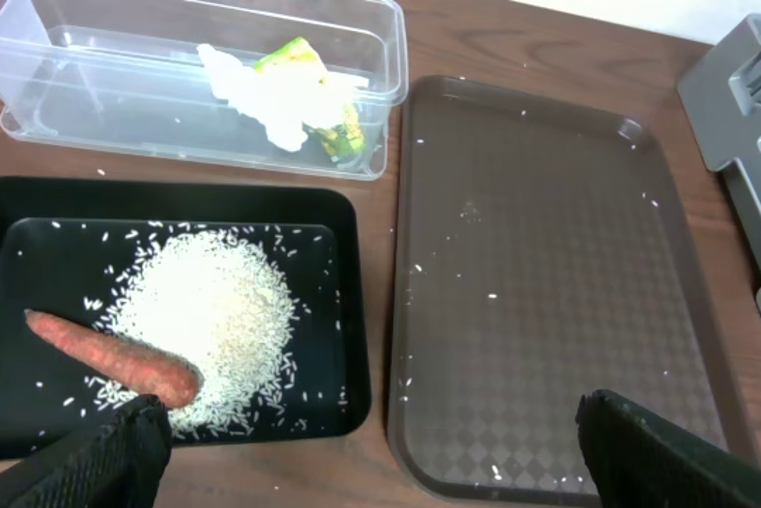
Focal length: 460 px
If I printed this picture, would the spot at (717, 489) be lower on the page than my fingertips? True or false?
True.
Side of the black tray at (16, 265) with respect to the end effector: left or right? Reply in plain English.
I'd say left.
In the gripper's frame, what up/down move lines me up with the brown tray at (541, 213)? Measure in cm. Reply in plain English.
Move the gripper 9.0 cm down.
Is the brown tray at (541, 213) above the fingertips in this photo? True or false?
True.
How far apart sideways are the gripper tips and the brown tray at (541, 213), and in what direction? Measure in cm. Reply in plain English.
Maybe 16.6 cm right.
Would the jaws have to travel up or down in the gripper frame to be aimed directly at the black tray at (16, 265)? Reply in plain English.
It's down in the gripper's frame.
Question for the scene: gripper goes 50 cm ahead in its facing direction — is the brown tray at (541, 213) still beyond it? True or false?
False
